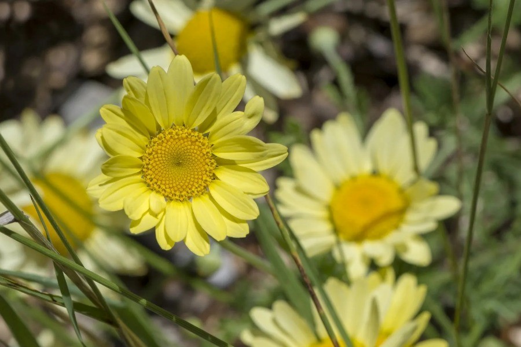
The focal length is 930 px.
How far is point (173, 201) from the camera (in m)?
0.187
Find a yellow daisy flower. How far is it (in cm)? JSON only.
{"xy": [183, 158], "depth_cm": 18.7}
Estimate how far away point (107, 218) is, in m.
0.284
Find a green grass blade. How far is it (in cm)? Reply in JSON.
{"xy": [282, 268], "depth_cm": 22.2}
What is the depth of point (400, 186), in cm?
25.8
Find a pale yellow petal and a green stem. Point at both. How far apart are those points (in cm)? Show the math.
Pale yellow petal: at (180, 86), depth ≈ 18.1 cm
Green stem: at (247, 257), depth ≈ 22.3 cm
Difference across the image ≈ 3.9 cm
Depth difference = 22.3 - 18.1 = 4.2 cm
Total distance = √(difference across the image² + depth difference²) = √(3.9² + 4.2²) = 5.7 cm
